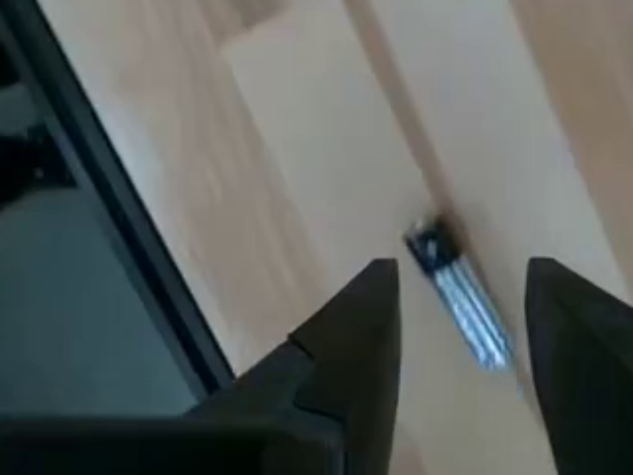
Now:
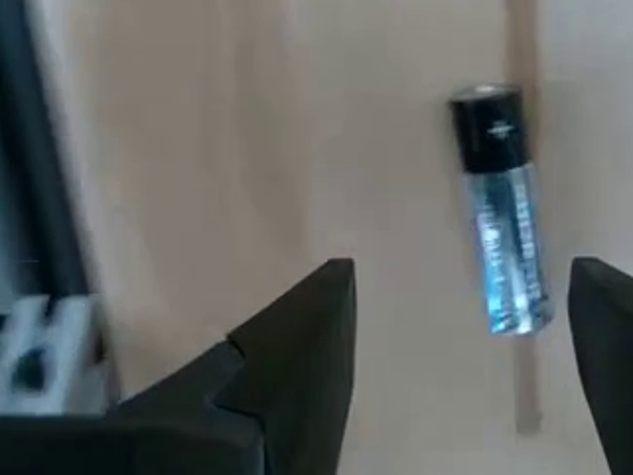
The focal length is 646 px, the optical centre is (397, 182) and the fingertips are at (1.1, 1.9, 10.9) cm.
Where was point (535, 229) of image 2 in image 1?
[486, 302]
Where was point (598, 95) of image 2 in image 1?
[494, 203]
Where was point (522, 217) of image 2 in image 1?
[476, 295]
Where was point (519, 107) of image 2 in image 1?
[447, 226]
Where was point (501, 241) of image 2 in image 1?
[466, 313]
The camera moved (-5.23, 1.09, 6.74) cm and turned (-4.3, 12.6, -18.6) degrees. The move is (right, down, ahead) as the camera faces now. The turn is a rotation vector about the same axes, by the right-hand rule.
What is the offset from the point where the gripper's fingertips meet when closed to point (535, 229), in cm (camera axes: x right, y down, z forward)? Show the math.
In image 1: (486, 302)
Lens distortion: small
With the camera's turn undone = (486, 302) rotated by (4.3, -12.6, 18.6) degrees = (311, 252)
Parallax in x = 311 − 535 = -224 px
Pixels from centre = 311 − 397 = -86 px
Depth = (focal length × move right − pixels from centre × move ahead) / parallax = (646 × (-5.23) − (-86) × 6.74) / (-224) = (-3378.58 − (-579.64)) / (-224) = -2798.94 / (-224) = 12.5 cm
Right of the camera = (x − centre x) × depth / focal length = (535 − 397) × 12.5 / 646 = 2.7 cm
Down from the camera = (y − centre y) × depth / focal length = (229 − 182) × 12.5 / 646 = 0.9 cm
From the fingertips = (right, down, depth) − fingertips = (2.7, 0.9, 12.5) − (1.1, 1.9, 10.9) = (1.6, -1.0, 1.6) cm
Between the fingers? no
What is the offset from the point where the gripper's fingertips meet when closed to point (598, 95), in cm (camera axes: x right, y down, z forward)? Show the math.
In image 1: (494, 203)
Lens distortion: small
With the camera's turn undone = (494, 203) rotated by (4.3, -12.6, 18.6) degrees = (350, 162)
Parallax in x = 350 − 598 = -248 px
Pixels from centre = 350 − 397 = -47 px
Depth = (focal length × move right − pixels from centre × move ahead) / parallax = (646 × (-5.23) − (-47) × 6.74) / (-248) = (-3378.58 − (-316.78)) / (-248) = -3061.8 / (-248) = 12.3 cm
Right of the camera = (x − centre x) × depth / focal length = (598 − 397) × 12.3 / 646 = 3.8 cm
Down from the camera = (y − centre y) × depth / focal length = (95 − 182) × 12.3 / 646 = -1.7 cm
From the fingertips = (right, down, depth) − fingertips = (3.8, -1.7, 12.3) − (1.1, 1.9, 10.9) = (2.7, -3.6, 1.4) cm
Between the fingers? no
